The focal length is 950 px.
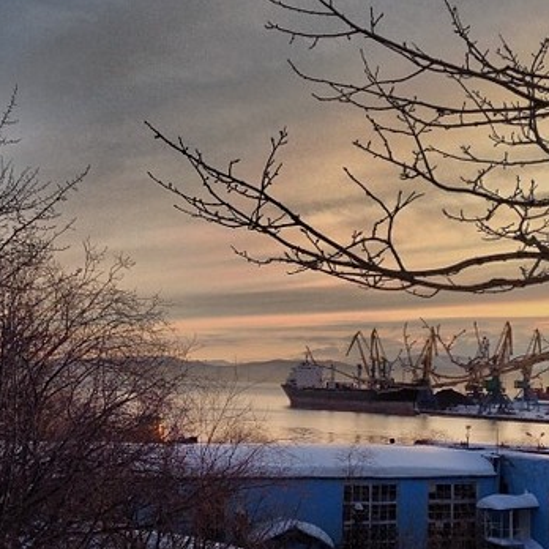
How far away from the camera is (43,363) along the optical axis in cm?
1233

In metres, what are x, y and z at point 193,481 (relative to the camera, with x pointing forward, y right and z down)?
(18.15, -1.56, 3.99)

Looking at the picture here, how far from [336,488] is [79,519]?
856 inches

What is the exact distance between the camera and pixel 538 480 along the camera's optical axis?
36.2m

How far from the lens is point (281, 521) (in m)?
28.5

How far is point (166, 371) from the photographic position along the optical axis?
15.6 m

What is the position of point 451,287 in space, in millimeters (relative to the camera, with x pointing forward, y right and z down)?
(3934, 722, 57)

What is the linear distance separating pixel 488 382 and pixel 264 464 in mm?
25739

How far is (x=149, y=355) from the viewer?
15.2 meters

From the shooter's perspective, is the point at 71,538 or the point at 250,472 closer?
the point at 71,538

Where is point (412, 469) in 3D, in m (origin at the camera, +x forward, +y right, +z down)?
(35.56, 5.14, 7.28)

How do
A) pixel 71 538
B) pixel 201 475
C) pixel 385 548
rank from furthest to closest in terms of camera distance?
pixel 385 548, pixel 201 475, pixel 71 538

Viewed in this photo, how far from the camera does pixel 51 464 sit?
11712mm

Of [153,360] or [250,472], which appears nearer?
[153,360]

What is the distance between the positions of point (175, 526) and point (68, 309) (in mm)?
5550

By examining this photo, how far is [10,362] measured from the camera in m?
11.6

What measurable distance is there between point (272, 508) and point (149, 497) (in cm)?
1437

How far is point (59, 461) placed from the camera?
1196 cm

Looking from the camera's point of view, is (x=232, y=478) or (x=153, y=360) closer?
(x=153, y=360)

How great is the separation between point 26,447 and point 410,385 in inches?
329

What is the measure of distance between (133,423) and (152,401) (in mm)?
542

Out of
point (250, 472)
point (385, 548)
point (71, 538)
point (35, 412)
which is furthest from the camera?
point (385, 548)

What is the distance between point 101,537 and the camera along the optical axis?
14785 mm
